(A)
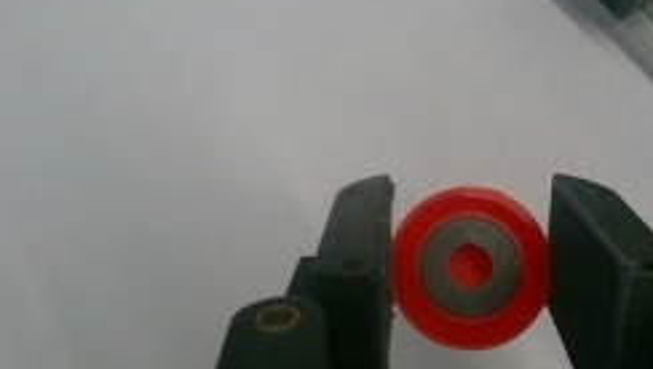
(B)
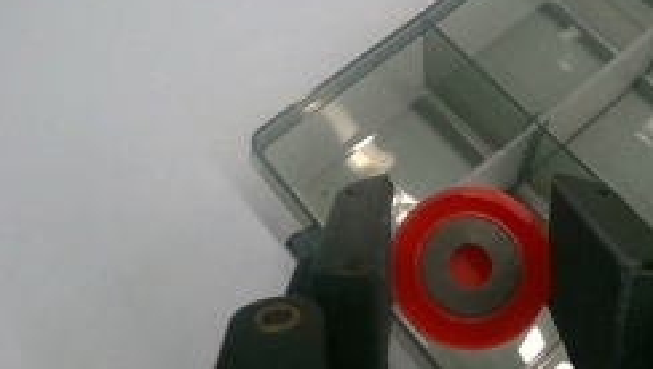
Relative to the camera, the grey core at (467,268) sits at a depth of 9 centimeters.
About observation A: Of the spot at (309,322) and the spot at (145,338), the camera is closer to the spot at (309,322).
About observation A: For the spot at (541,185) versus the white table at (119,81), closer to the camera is the spot at (541,185).
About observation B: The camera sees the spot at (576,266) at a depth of 8 centimeters.
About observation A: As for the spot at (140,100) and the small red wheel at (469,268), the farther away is the spot at (140,100).
